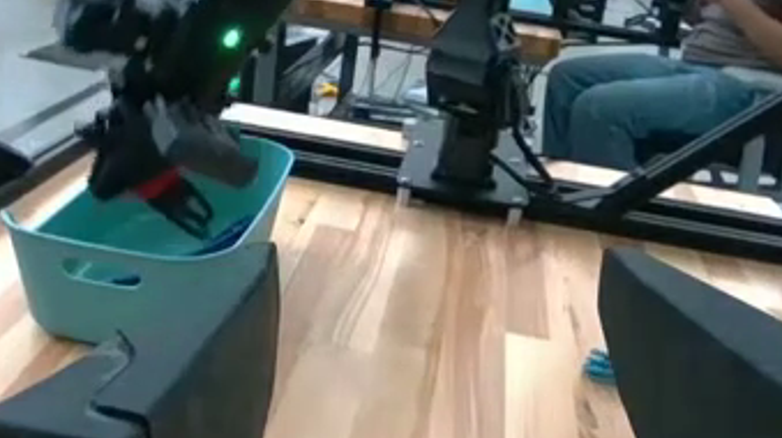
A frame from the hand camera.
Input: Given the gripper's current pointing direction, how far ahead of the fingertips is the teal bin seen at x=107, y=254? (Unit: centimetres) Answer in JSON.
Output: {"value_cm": 27.6}
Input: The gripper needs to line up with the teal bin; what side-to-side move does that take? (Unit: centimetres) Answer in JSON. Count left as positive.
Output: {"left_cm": 17.1}
